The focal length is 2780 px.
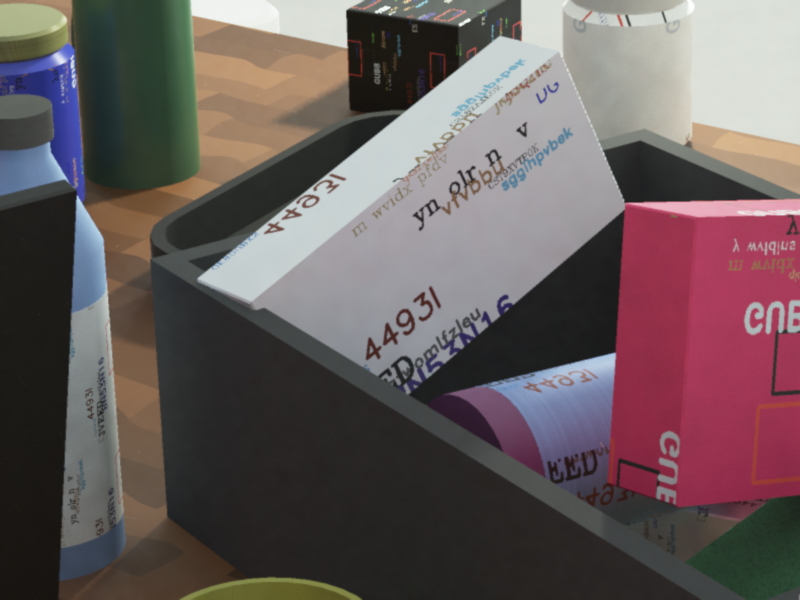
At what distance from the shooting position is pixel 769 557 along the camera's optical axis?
99.2cm

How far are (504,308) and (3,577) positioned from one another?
0.25 m

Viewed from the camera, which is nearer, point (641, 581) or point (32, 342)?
point (641, 581)

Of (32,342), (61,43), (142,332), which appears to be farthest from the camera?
(61,43)

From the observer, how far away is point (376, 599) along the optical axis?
105.4 centimetres

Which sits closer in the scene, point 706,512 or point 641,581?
point 641,581

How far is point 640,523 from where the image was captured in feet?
3.65

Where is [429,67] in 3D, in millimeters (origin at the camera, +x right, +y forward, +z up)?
(17, 1638, 137)

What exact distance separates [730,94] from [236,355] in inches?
104.75

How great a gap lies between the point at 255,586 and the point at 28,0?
99.7 cm

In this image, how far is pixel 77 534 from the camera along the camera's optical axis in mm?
1140

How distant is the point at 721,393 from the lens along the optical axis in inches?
37.02

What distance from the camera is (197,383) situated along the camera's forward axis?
3.736 feet

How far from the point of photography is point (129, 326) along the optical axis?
1.39 m

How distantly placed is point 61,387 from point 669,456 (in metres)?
0.23

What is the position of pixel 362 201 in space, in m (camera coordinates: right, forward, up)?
(-0.015, 1.122, 0.040)

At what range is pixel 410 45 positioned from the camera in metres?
1.64
